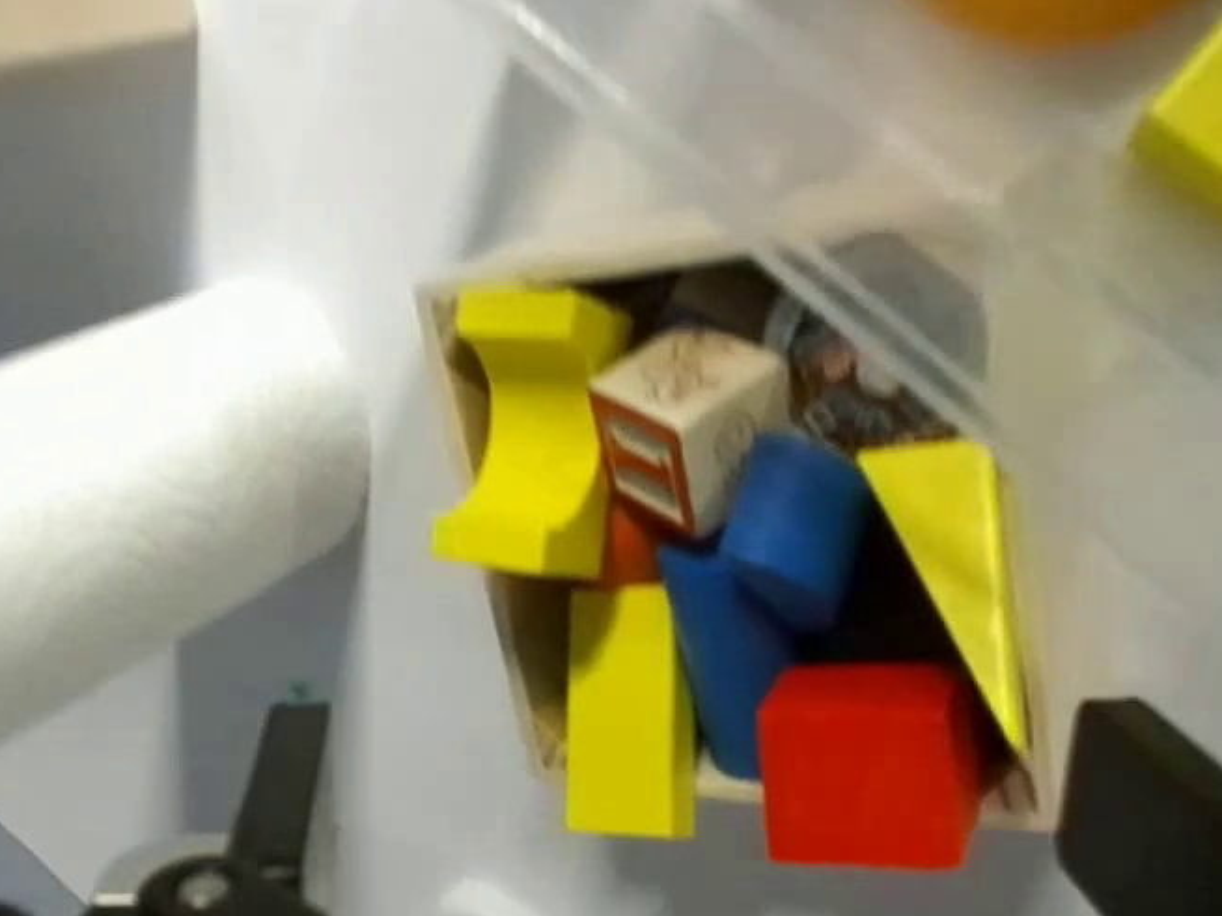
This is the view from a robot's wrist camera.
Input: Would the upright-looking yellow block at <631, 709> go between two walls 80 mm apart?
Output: yep
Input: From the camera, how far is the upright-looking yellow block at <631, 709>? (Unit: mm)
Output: 331
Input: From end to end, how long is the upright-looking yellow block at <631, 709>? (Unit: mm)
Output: 61
